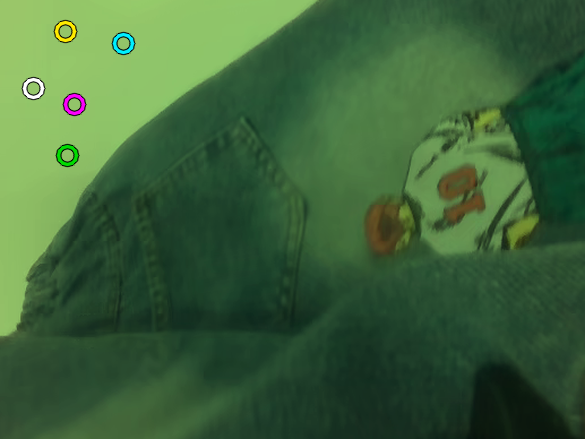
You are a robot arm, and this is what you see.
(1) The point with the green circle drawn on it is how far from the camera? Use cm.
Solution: It's 55.0 centimetres away.
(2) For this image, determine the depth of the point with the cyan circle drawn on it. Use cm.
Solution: The depth is 49.4 centimetres.
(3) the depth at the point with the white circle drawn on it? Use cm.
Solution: The camera is 59.3 centimetres from the point with the white circle drawn on it.
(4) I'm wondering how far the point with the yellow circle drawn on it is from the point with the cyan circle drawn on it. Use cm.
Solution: Just about 9.3 centimetres.
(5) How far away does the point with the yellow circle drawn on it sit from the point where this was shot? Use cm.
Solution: It's about 55.7 centimetres away.
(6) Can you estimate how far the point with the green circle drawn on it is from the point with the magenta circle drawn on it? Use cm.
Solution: The distance is about 4.1 centimetres.
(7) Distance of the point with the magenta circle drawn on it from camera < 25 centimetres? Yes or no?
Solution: no
